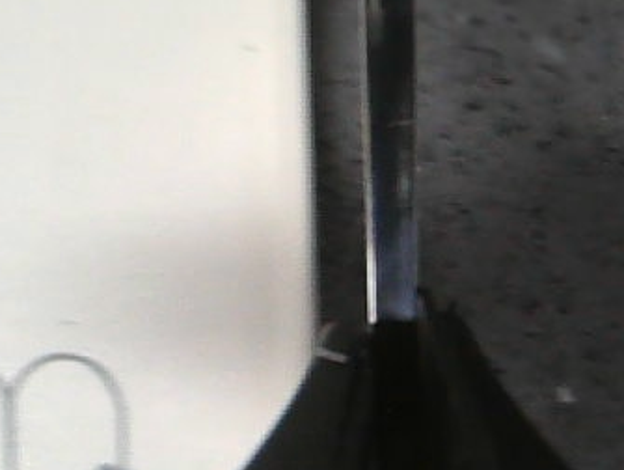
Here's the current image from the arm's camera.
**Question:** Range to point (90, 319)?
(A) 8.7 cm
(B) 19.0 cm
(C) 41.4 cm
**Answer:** B

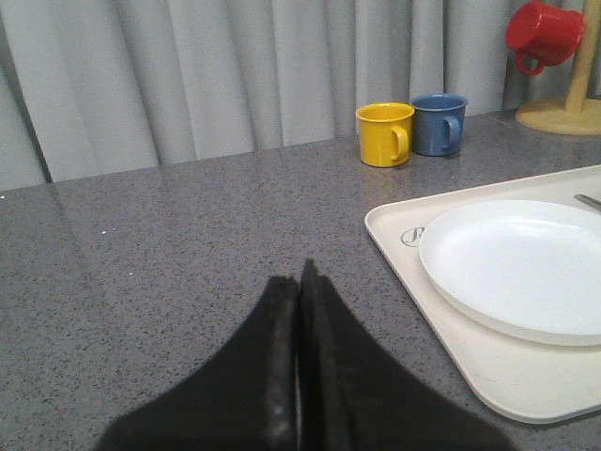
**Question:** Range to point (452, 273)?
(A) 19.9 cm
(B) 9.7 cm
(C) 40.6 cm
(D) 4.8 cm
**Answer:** C

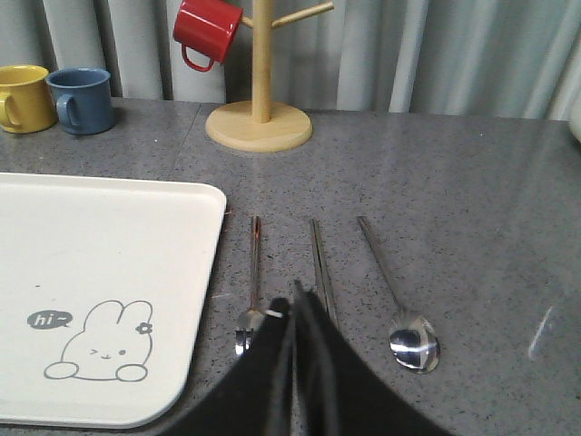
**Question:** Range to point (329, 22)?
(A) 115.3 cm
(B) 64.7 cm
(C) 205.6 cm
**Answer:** B

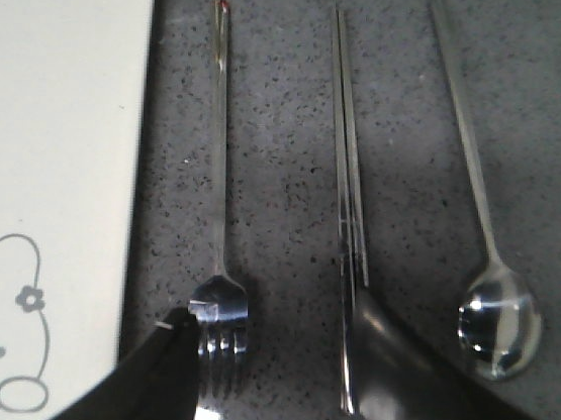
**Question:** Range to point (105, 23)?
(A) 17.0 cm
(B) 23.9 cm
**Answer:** B

